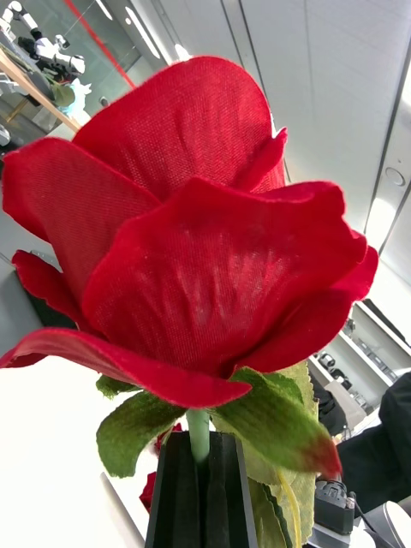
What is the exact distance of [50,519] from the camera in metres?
0.45

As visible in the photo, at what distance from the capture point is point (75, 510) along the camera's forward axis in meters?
0.49

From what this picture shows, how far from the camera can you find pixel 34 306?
2.09m

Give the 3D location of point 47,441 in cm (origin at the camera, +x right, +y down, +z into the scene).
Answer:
(-25.3, 27.2, 54.0)

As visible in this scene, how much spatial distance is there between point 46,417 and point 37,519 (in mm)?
162

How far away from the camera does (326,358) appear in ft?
16.22

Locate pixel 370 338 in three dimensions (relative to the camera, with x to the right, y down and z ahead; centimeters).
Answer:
(242.1, 93.8, 485.1)

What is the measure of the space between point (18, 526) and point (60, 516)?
62mm

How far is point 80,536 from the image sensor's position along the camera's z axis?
465 mm

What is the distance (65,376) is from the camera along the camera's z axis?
0.69 meters

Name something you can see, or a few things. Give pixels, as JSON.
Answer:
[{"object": "red rose", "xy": [193, 239]}]

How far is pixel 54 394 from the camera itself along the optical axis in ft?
2.05

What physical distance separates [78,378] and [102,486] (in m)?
0.23

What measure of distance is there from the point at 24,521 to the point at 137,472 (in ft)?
0.77

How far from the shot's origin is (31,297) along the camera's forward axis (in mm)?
2111
